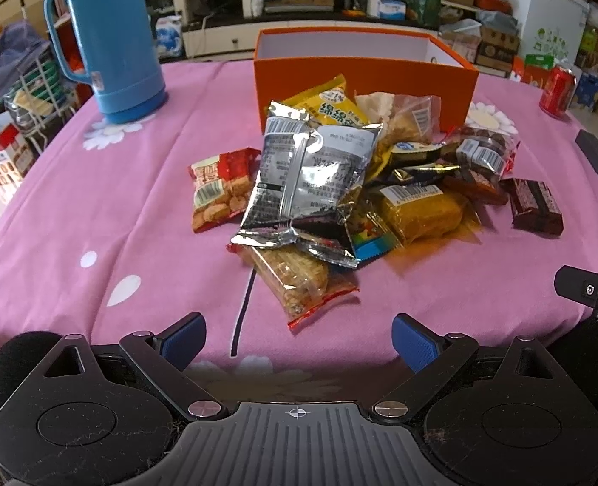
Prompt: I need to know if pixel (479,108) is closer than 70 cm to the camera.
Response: Yes

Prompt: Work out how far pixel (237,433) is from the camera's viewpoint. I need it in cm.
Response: Roughly 5.3 cm from the viewpoint.

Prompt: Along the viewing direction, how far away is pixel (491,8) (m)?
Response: Somewhere near 1.190 m.

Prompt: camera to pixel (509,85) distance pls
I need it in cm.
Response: It's about 55.0 cm away.

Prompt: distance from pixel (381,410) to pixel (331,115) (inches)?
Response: It's about 10.2 in.

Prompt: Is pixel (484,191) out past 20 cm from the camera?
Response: Yes

